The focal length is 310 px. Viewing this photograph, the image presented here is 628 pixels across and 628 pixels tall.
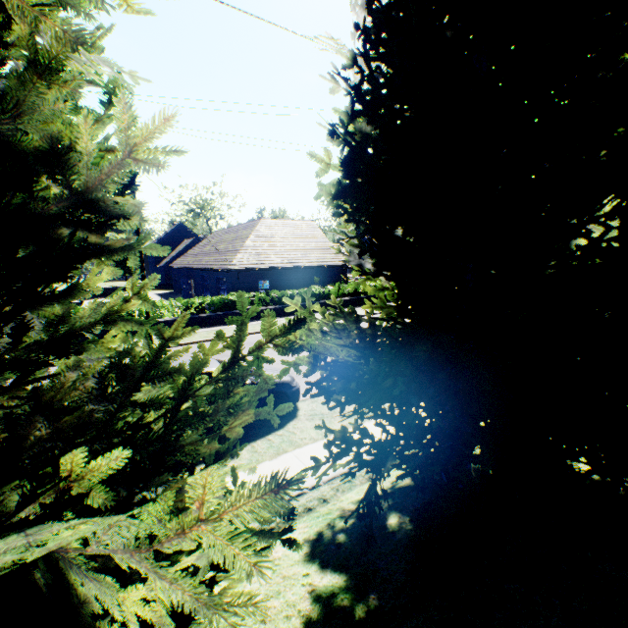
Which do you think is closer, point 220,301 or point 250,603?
point 250,603

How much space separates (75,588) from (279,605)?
10.9 ft

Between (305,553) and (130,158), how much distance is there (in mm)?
4868

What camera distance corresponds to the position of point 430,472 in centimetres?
376

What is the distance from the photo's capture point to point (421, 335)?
250cm

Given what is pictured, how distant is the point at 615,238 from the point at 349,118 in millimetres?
3242

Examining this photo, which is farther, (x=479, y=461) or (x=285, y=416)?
(x=285, y=416)

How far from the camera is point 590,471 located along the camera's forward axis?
2.82 metres

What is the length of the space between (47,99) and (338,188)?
9.86 feet

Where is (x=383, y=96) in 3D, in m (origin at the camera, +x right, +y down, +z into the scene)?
(0.85, -2.66, 3.84)

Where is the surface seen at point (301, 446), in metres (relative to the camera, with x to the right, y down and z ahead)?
(-0.27, 2.87, 6.79)

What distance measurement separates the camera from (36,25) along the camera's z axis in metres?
0.90

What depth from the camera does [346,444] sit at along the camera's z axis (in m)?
4.34

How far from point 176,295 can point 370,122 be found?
38.2 m

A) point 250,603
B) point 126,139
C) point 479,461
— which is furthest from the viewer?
point 479,461

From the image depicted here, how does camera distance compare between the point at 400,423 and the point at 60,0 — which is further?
the point at 400,423

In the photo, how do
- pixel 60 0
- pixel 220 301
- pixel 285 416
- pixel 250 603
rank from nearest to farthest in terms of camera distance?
1. pixel 250 603
2. pixel 60 0
3. pixel 285 416
4. pixel 220 301

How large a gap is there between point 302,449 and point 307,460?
381 millimetres

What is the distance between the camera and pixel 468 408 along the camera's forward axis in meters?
3.39

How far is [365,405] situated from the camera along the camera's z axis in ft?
11.3

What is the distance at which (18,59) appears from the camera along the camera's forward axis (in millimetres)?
1850

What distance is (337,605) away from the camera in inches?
135

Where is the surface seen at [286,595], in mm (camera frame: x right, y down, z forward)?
(-327, 3284, 3668)
